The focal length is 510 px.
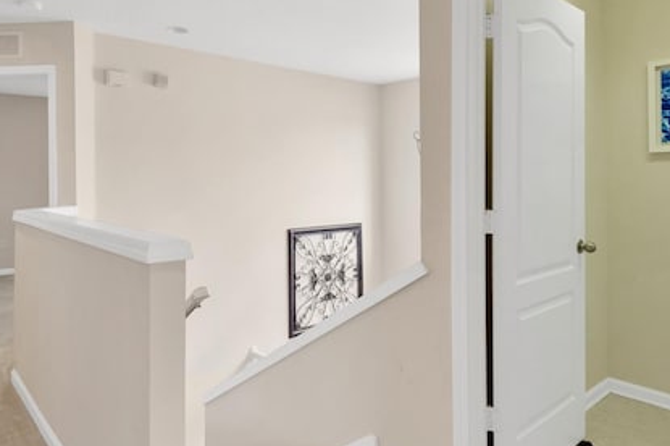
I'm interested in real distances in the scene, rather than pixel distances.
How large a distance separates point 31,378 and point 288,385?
1587 mm

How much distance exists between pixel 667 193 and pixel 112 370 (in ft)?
8.97

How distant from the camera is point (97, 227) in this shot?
2103 mm

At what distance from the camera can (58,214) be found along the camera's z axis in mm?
2755

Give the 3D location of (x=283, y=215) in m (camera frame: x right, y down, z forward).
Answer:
(-0.58, -0.09, 5.57)

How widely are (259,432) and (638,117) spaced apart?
2.51 m

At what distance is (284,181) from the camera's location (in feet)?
18.2

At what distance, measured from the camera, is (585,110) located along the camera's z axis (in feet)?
8.40

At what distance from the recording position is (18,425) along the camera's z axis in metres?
2.71

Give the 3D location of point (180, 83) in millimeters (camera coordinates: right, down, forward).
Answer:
(-1426, -1283, 4515)

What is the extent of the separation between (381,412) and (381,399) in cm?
5

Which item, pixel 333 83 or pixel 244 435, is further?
pixel 333 83

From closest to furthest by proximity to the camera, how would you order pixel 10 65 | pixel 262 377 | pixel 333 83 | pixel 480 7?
1. pixel 480 7
2. pixel 262 377
3. pixel 10 65
4. pixel 333 83

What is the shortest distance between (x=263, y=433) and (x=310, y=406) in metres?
0.38

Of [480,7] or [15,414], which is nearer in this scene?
[480,7]

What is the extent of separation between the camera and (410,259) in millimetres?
6395

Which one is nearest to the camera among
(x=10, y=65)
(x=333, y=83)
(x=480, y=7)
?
(x=480, y=7)

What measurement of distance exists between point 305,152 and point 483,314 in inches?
161

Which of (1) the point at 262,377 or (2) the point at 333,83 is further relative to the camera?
(2) the point at 333,83

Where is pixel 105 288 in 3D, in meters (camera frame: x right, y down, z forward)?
(-0.91, 0.26, 1.98)

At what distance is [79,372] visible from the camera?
2.22 m

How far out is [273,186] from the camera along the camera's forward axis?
5.45 metres

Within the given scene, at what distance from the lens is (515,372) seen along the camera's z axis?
79.5 inches
